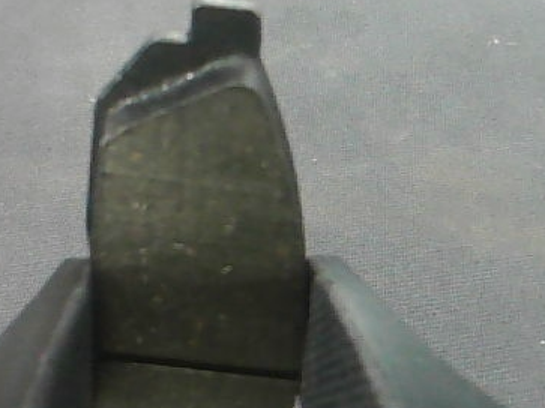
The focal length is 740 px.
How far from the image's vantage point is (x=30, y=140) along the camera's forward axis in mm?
437

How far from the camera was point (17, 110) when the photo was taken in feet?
1.479

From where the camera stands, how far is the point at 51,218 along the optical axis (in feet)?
1.329

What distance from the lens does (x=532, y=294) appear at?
0.393m

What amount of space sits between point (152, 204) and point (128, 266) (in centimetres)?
1.1

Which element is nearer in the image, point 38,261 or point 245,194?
point 245,194

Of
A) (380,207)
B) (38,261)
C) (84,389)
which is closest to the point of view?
(84,389)

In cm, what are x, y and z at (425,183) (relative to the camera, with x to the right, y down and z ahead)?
(8.6, -1.2, 43.1)

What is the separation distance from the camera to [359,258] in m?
0.400

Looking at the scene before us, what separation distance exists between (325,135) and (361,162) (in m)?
0.029

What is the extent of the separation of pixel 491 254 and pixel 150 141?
32.1 centimetres

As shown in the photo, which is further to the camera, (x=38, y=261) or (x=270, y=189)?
(x=38, y=261)

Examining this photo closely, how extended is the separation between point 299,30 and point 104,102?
0.408m

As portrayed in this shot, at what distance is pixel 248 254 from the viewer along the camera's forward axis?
12.0 cm

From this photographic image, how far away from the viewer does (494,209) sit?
1.387ft

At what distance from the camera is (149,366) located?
0.403 feet

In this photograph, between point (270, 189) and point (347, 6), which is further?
point (347, 6)

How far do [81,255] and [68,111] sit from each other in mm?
123

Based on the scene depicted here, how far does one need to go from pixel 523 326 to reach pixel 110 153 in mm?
312

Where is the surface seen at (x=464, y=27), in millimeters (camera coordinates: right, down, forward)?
(132, -122, 516)

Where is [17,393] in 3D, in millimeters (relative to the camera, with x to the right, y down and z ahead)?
(-29, 21, 84)

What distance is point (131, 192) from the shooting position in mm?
116

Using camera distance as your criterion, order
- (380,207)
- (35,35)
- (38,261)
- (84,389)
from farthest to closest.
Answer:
(35,35)
(380,207)
(38,261)
(84,389)
